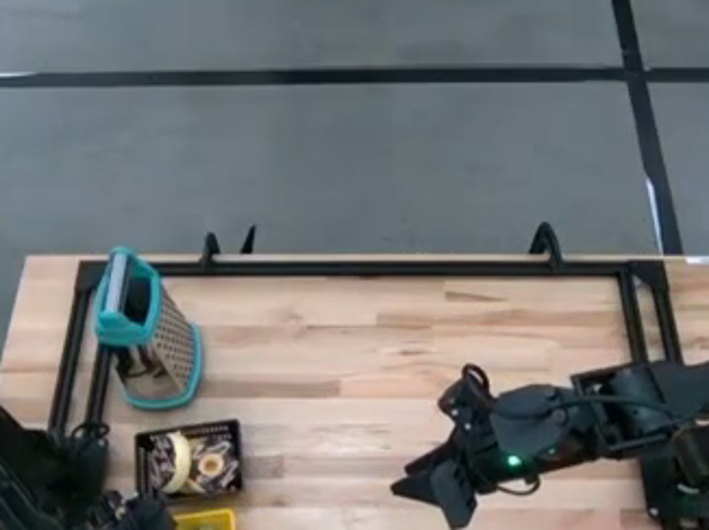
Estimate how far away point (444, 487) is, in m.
0.615
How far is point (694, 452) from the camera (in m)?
0.884
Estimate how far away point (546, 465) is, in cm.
64.5
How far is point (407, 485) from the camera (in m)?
0.703
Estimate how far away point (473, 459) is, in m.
0.670
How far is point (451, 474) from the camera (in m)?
0.614
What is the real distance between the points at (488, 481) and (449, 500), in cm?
7.3
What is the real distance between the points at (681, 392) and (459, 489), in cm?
21.2
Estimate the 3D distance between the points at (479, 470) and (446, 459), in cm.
5.3
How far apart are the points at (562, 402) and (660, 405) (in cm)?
10.1
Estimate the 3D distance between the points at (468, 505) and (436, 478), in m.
0.038
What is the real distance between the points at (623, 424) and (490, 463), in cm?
12.7
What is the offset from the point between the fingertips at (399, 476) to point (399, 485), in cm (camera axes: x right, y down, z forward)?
-0.2, 0.4, -2.8
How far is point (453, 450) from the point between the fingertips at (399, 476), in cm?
6.4
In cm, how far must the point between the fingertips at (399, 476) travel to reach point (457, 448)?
6.9
